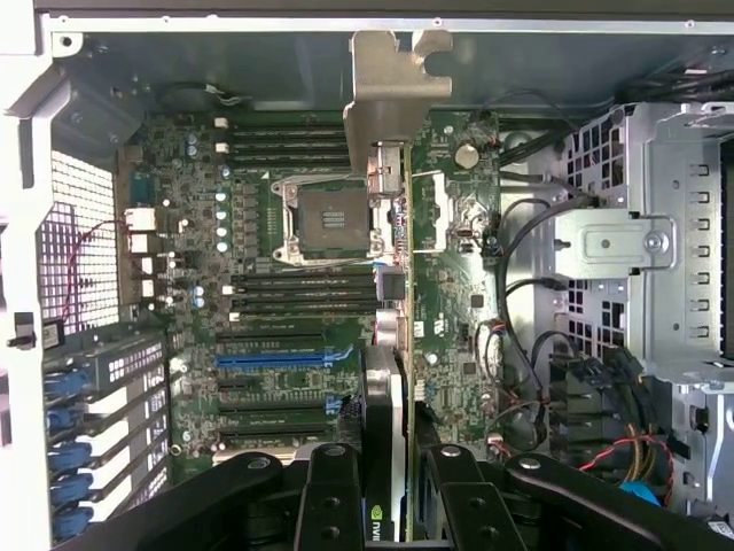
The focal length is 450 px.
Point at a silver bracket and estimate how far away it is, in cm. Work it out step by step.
Pixel: (602, 243)
Edges: (554, 243), (676, 243)
Size in pixels = 676 - 554 = 122 px
Real size: about 8.7 cm
Depth = focal length * real size / size in pixels = 450 * 8.7 / 122 = 32.1 cm
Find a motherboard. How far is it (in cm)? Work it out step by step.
Pixel: (279, 240)
Edges: (150, 301), (492, 260)
Size in pixels = sqrt((492 - 150)^2 + (301 - 260)^2) = 344 px
Real size: about 28.9 cm
Depth = focal length * real size / size in pixels = 450 * 28.9 / 344 = 37.8 cm
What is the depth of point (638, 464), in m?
0.30
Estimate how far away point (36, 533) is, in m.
0.23
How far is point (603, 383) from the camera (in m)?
0.31
